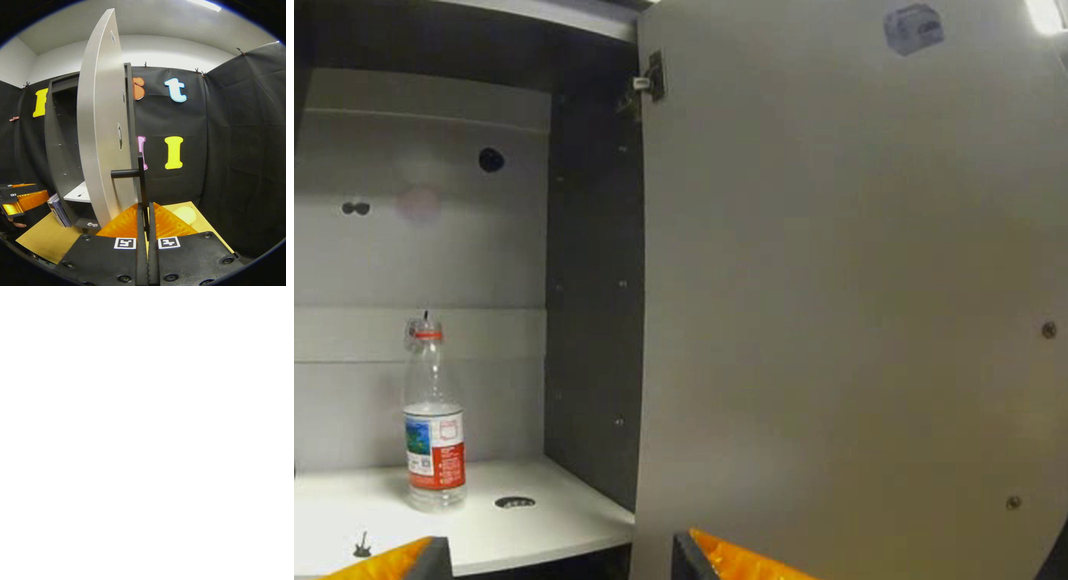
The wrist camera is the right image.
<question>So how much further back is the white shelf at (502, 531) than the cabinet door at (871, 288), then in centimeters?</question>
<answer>It's 12.2cm deeper.</answer>
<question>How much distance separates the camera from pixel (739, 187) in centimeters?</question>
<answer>Estimated at 35.3cm.</answer>
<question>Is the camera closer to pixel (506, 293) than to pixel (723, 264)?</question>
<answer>nope</answer>
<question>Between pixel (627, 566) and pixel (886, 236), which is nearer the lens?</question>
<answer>Should be pixel (886, 236).</answer>
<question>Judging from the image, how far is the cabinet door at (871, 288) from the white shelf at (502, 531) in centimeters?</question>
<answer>~40.2cm</answer>
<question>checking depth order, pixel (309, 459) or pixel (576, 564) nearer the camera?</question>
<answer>Should be pixel (309, 459).</answer>
